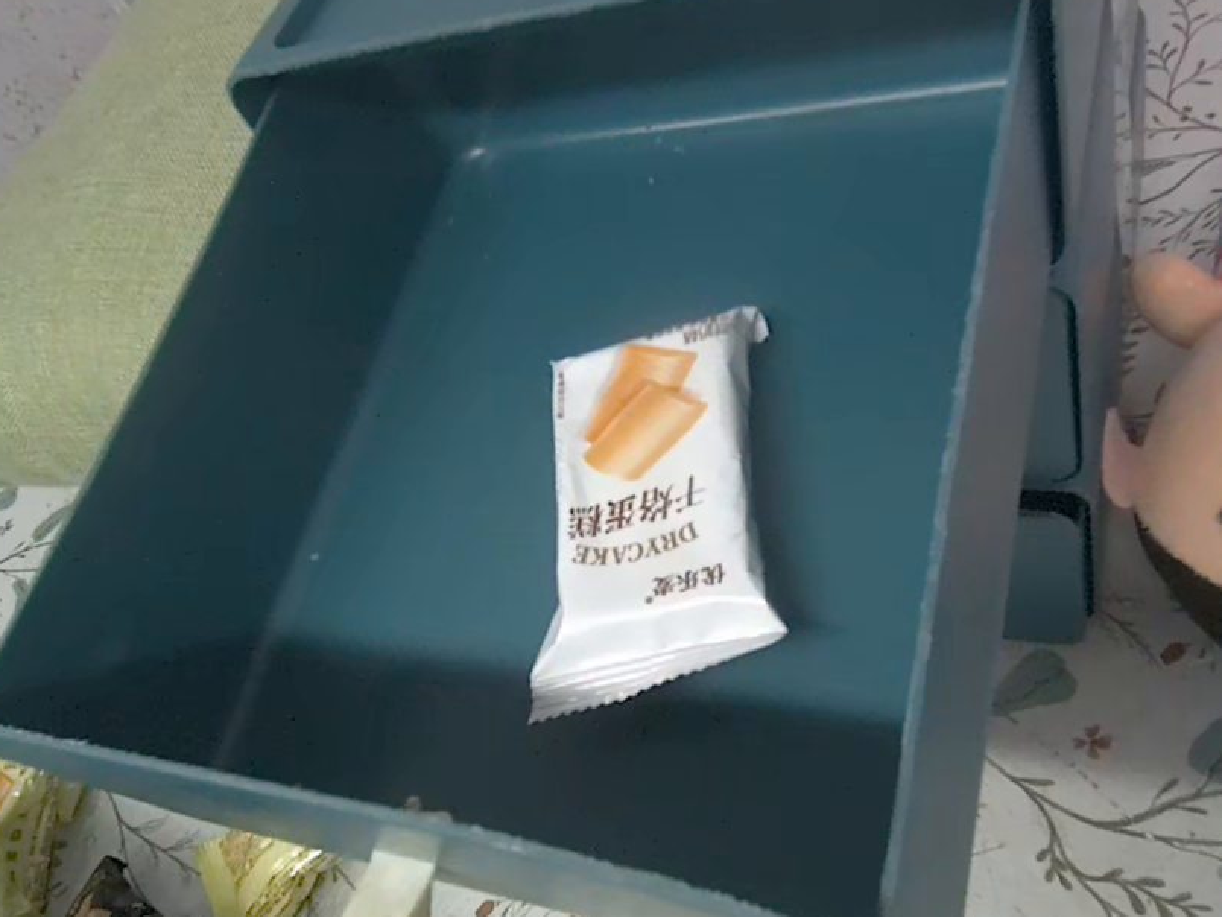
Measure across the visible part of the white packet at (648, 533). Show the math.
Physical size ≈ 7.6 cm
Edges: (637, 339), (658, 683)
Apparent size = √((658 − 637)² + (683 − 339)²) = 345 px
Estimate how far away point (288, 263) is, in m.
0.25
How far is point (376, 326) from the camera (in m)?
0.28
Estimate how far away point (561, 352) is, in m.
0.26
